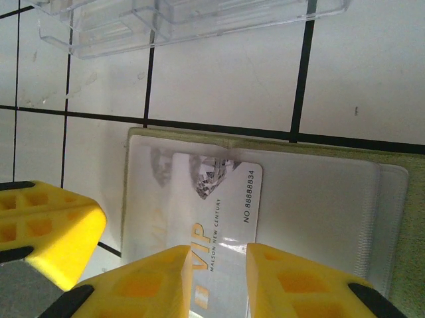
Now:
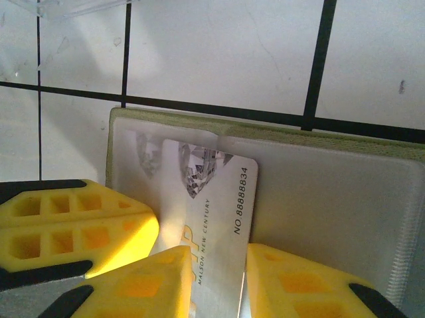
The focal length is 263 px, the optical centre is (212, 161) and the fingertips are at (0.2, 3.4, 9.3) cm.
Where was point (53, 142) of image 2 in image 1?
[76, 157]
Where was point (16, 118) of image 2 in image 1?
[43, 137]
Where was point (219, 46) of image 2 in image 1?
[225, 81]
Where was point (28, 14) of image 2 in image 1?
[61, 52]
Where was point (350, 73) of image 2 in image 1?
[321, 101]
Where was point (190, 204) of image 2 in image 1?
[201, 204]
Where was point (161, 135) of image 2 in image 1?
[173, 149]
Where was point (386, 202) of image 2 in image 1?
[352, 194]
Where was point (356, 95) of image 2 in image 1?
[326, 117]
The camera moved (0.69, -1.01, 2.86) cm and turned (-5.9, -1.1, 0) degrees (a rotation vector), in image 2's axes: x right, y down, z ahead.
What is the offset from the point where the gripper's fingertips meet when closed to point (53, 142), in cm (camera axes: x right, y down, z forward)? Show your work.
In image 1: (76, 157)
Lens distortion: small
Corrected for the turn = (76, 157) rotated by (5.9, 1.1, 0) degrees = (81, 130)
Disparity in x = 81 - 53 = 28 px
Pixels from centre = 81 - 212 = -131 px
Depth = (focal length × move right - pixels from centre × move ahead) / disparity = (263 × 0.69 - (-131) × 2.86) / 28 = (181.47 - (-374.66)) / 28 = 556.13 / 28 = 19.9 cm
Right of the camera = (x - centre x) × depth / focal length = (53 - 212) × 19.9 / 263 = -12.0 cm
Down from the camera = (y - centre y) × depth / focal length = (142 - 161) × 19.9 / 263 = -1.4 cm
Offset = (right, down, depth) - fingertips = (-12.0, -1.4, 19.9) - (0.2, 3.4, 9.3) = (-12.2, -4.8, 10.6) cm
Between the fingers? no
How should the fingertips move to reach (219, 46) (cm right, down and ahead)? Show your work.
In image 1: (225, 81)
Lens distortion: small
Corrected for the turn = (225, 81) rotated by (5.9, 1.1, 0) degrees = (231, 50)
Disparity in x = 231 - 219 = 12 px
Pixels from centre = 231 - 212 = 19 px
Depth = (focal length × move right - pixels from centre × move ahead) / disparity = (263 × 0.69 - 19 × 2.86) / 12 = (181.47 - 54.34) / 12 = 127.13 / 12 = 10.6 cm
Right of the camera = (x - centre x) × depth / focal length = (219 - 212) × 10.6 / 263 = 0.3 cm
Down from the camera = (y - centre y) × depth / focal length = (46 - 161) × 10.6 / 263 = -4.6 cm
Offset = (right, down, depth) - fingertips = (0.3, -4.6, 10.6) - (0.2, 3.4, 9.3) = (0.1, -8.0, 1.3) cm
Between the fingers? no
